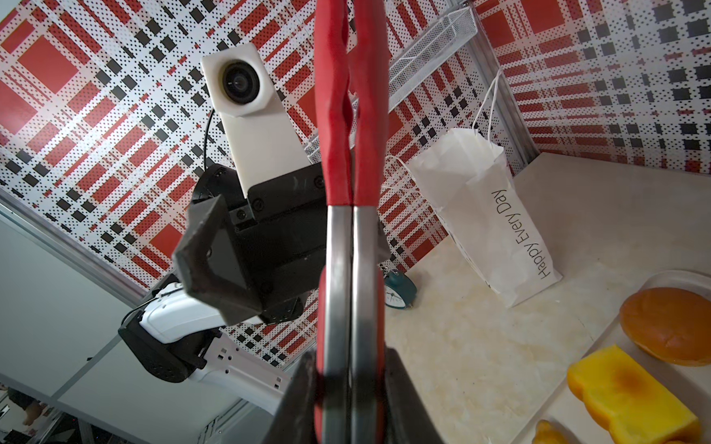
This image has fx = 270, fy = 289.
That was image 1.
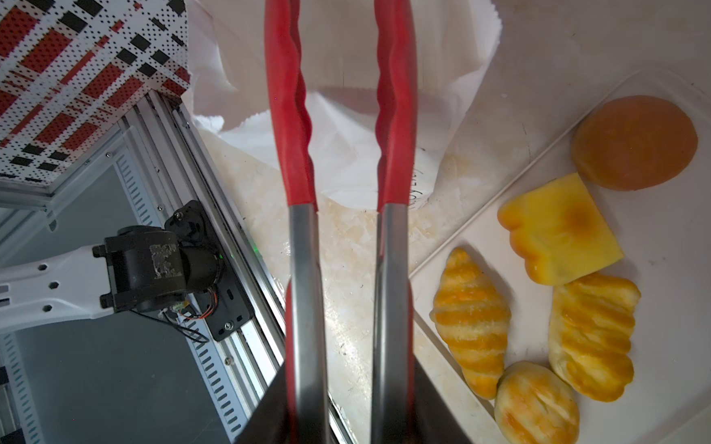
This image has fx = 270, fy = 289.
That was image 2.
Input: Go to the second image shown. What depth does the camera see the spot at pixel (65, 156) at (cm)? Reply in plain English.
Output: It's about 47.0 cm away.
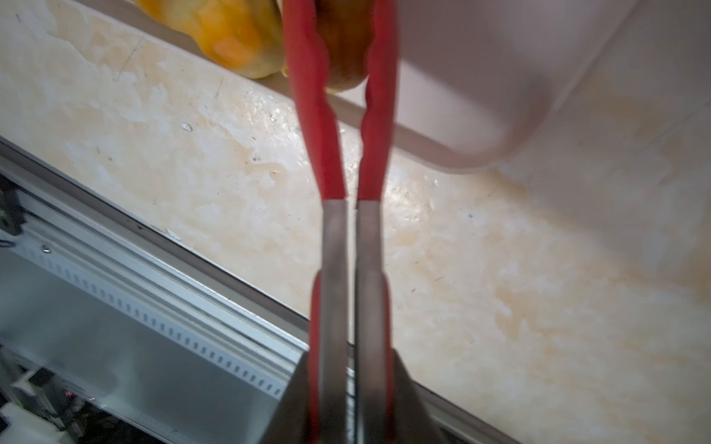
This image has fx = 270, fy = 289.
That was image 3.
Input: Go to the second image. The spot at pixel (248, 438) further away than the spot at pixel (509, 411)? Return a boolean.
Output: false
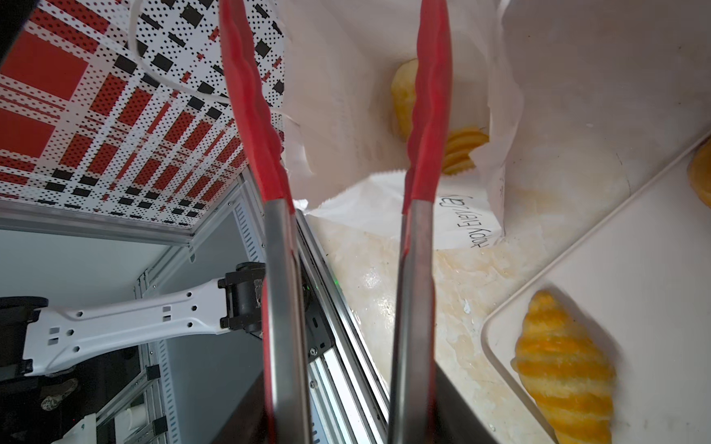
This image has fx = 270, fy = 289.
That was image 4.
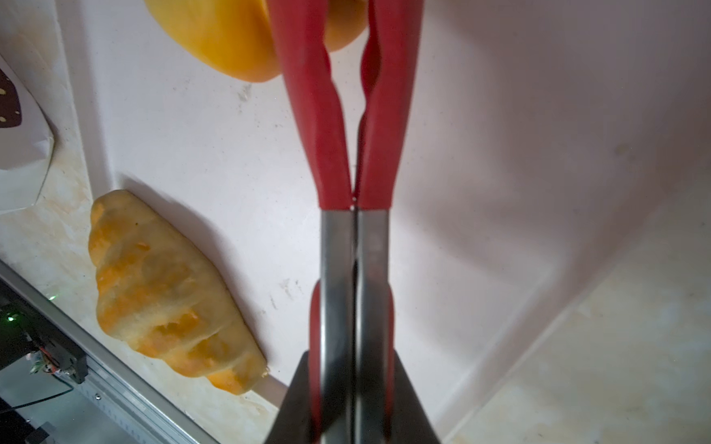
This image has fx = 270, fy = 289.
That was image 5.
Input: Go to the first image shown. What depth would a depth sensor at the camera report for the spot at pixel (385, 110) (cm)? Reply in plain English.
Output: Close to 8.1 cm.
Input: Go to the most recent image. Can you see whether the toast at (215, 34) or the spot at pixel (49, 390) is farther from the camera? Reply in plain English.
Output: The spot at pixel (49, 390).
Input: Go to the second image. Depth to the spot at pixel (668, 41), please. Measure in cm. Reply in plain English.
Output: 31.7 cm, roughly.
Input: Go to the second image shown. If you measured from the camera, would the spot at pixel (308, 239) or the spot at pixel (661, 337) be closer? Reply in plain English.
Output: It's the spot at pixel (308, 239).
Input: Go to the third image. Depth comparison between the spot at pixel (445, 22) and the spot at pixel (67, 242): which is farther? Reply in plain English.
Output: The spot at pixel (67, 242) is more distant.
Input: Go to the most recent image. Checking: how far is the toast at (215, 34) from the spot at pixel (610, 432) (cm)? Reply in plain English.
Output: Around 22.1 cm, point to point.
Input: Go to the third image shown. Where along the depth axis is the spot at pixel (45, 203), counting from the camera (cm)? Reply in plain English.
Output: Roughly 25.2 cm from the viewpoint.
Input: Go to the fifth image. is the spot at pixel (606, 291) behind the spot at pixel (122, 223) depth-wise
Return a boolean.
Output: false
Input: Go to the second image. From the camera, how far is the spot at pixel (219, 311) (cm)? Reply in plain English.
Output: About 39.3 cm from the camera.
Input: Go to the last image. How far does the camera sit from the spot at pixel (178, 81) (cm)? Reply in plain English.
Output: Close to 13.6 cm.
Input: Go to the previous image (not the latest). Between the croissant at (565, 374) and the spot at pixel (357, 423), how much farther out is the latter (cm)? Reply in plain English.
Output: About 13.8 cm further away.
